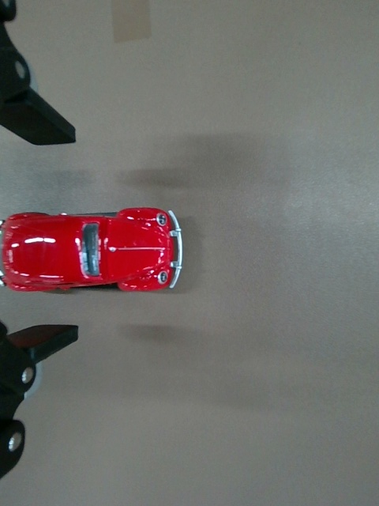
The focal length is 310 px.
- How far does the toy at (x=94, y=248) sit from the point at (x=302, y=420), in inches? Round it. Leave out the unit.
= 6
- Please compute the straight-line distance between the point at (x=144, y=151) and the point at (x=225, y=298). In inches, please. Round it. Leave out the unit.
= 4
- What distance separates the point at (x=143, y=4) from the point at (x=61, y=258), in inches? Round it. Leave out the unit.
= 6
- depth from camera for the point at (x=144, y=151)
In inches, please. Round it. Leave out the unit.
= 7
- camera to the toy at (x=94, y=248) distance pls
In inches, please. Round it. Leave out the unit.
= 6
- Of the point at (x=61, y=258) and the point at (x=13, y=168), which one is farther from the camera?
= point at (x=13, y=168)
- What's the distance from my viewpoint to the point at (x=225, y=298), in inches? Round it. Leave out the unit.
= 7
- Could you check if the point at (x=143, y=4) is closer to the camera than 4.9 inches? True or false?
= False.
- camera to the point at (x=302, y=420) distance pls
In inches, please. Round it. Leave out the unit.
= 7
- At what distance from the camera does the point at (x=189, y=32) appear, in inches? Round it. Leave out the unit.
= 7
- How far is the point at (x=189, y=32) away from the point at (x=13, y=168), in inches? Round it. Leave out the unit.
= 5
